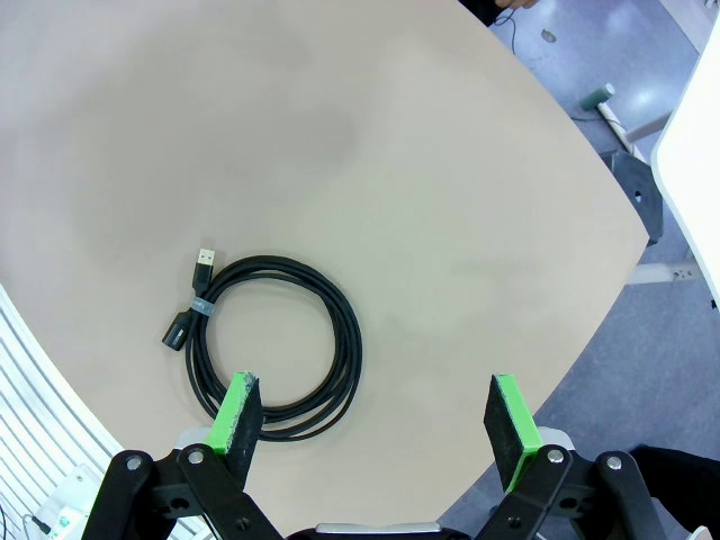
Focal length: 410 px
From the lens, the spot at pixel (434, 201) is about 15.1 in away.
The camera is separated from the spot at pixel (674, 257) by 63.1 in.
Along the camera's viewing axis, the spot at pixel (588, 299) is 16.4 in out.
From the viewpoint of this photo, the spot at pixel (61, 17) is 12.4 in away.
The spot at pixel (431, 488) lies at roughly 14.4 in from the camera.
